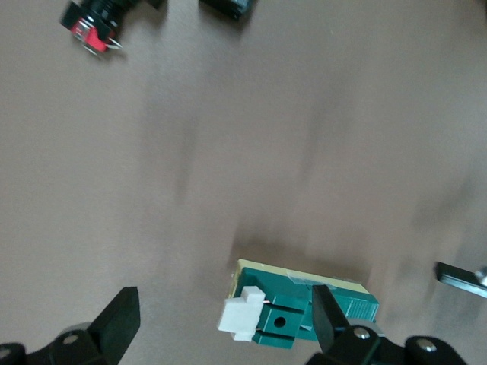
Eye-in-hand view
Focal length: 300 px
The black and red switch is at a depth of 178 millimeters.
